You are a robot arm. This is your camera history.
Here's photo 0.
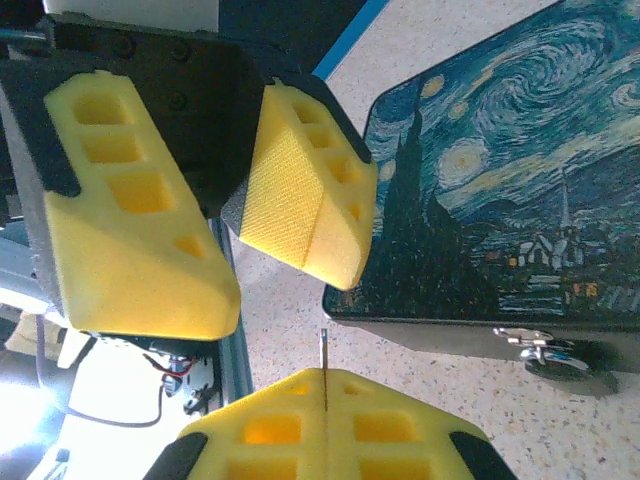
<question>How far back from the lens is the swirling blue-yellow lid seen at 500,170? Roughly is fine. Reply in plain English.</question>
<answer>Roughly 19 cm.</answer>
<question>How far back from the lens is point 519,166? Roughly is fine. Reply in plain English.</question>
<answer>That's 18 cm.</answer>
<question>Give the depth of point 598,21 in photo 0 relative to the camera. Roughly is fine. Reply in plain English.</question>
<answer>18 cm.</answer>
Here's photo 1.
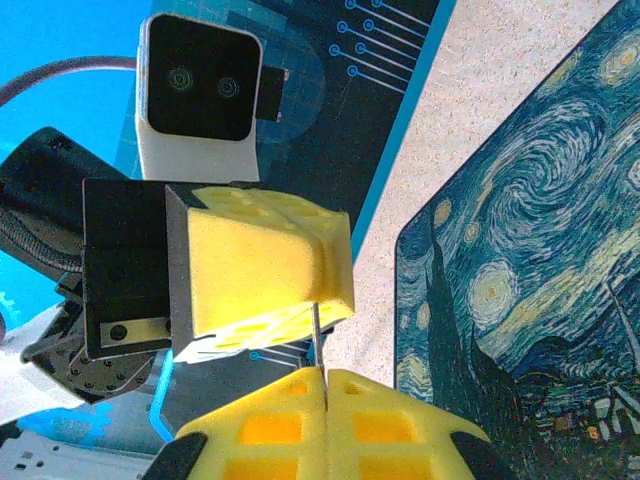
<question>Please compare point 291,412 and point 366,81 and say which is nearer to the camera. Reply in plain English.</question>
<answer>I'd say point 291,412.</answer>
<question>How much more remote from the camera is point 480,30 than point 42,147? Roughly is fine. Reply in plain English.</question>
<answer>26 cm behind.</answer>
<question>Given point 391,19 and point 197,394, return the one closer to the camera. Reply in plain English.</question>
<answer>Point 391,19 is nearer the lens.</answer>
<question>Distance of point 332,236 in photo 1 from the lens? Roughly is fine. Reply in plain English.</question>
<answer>10 cm from the camera.</answer>
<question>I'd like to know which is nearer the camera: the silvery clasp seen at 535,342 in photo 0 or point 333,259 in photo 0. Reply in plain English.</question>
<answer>That would be point 333,259 in photo 0.</answer>
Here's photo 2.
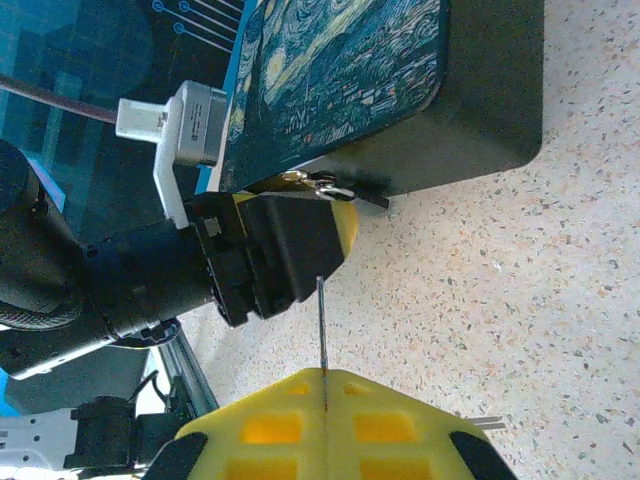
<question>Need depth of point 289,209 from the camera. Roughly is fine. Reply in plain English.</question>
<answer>Estimated at 20 cm.</answer>
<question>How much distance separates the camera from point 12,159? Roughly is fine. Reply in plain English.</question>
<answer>15 cm, roughly.</answer>
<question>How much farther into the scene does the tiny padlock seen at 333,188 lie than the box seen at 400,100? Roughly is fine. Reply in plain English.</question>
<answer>The gap is 8 cm.</answer>
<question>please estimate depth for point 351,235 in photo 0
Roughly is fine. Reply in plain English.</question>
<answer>Looks like 10 cm.</answer>
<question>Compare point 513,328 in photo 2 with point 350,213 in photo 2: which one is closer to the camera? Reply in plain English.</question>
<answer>Point 513,328 in photo 2 is closest.</answer>
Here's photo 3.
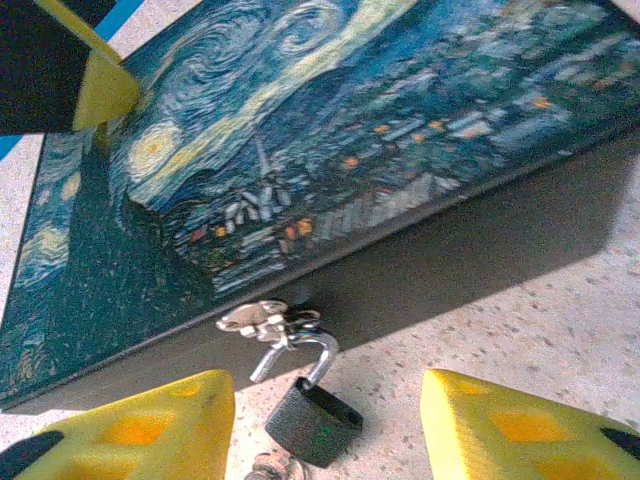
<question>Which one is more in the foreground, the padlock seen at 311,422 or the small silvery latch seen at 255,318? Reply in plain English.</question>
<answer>I'd say the small silvery latch.</answer>
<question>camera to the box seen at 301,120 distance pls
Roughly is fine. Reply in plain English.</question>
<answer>13 cm or so.</answer>
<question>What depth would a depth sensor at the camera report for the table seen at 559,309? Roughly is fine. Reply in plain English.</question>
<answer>Roughly 15 cm from the viewpoint.</answer>
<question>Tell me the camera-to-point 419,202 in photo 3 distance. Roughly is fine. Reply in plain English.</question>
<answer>Estimated at 10 cm.</answer>
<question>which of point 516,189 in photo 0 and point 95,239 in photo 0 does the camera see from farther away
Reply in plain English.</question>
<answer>Point 516,189 in photo 0 sits farther back.</answer>
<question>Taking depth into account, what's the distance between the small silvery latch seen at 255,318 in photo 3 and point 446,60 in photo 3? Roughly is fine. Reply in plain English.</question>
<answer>That's roughly 10 cm.</answer>
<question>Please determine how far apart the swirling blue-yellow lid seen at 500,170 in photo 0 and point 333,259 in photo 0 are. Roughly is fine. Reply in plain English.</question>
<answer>approx 12 cm</answer>
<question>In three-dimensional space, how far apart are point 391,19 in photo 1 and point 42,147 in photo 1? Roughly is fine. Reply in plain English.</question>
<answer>60 cm</answer>
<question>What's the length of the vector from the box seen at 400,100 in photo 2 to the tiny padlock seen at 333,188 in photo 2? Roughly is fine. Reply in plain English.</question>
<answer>Estimated: 9 cm.</answer>
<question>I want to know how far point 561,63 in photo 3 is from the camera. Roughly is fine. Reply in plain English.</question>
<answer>Approximately 10 cm.</answer>
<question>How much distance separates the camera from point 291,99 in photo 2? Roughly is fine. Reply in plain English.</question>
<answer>Roughly 26 cm.</answer>
